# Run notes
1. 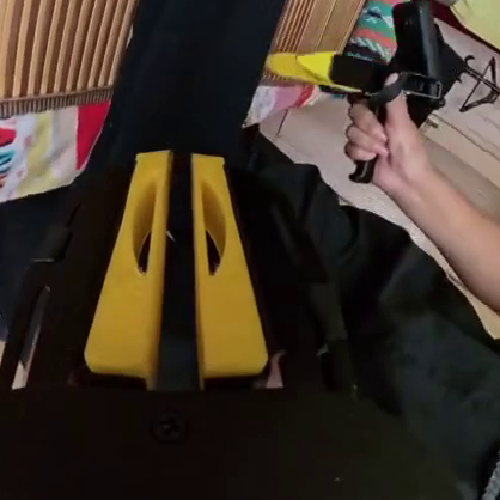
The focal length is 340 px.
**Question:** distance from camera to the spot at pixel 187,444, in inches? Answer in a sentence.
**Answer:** It's 2.1 inches away.

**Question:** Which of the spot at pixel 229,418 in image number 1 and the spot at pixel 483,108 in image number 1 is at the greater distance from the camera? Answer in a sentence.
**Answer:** That would be the spot at pixel 483,108 in image number 1.

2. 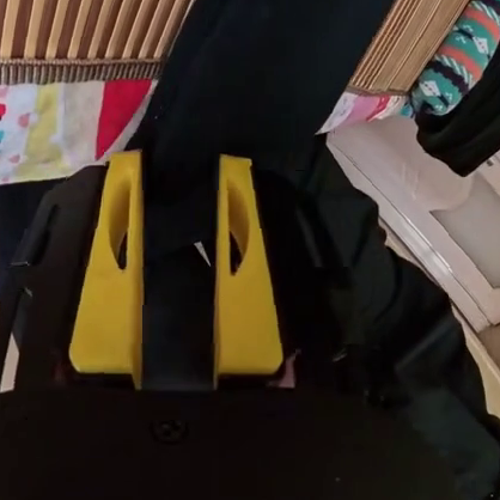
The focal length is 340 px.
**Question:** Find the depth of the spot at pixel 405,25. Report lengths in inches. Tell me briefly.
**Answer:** Close to 17.1 inches.

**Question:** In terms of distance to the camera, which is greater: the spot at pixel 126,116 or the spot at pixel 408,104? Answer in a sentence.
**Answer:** My answer is the spot at pixel 408,104.

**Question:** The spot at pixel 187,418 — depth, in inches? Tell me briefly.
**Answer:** Around 2.2 inches.

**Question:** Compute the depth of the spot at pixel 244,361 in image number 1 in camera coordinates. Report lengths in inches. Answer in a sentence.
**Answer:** I'd estimate 2.8 inches.

